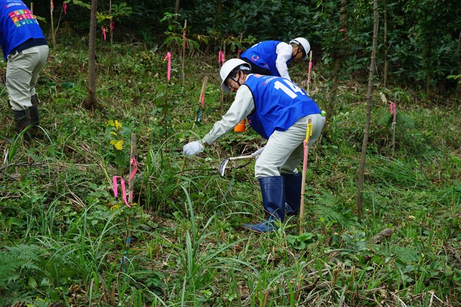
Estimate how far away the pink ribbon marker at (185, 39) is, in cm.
679.3
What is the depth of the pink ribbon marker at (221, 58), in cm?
724.0
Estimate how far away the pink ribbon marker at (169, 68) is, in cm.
494.9
